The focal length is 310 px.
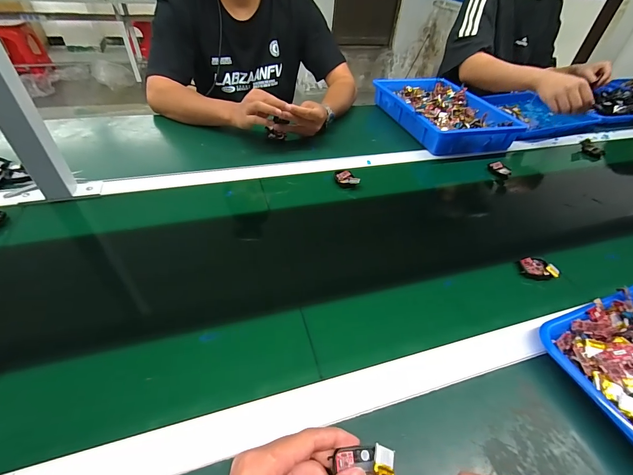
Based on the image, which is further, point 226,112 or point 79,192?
point 226,112

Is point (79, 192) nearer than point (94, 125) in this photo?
Yes

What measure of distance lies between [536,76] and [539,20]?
465 millimetres

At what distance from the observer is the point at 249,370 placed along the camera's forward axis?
13.80 inches

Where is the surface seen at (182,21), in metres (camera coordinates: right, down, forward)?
(-0.327, -0.526, 0.753)

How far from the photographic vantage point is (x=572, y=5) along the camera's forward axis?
1588 mm

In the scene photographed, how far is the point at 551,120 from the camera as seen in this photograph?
3.012ft

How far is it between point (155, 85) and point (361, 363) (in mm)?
764

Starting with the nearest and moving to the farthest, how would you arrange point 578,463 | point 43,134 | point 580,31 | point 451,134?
point 578,463
point 43,134
point 451,134
point 580,31

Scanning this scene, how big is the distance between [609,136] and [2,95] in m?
1.310

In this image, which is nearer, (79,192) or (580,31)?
(79,192)

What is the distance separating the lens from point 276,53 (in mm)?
852

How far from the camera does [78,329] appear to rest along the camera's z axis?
1037mm

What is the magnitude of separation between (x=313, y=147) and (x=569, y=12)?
186.4 cm

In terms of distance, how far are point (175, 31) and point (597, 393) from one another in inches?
39.97

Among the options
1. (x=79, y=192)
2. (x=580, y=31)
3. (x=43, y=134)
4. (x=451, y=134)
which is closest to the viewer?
(x=43, y=134)

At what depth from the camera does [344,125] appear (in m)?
0.777

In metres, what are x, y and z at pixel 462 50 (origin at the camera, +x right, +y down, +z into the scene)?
(0.428, -0.548, 0.902)

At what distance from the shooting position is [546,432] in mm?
313

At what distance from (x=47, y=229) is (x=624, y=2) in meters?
2.382

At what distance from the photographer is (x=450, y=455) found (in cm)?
29.5

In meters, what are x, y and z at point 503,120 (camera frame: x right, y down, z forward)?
(0.463, -0.289, 0.764)

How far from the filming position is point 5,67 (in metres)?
0.397
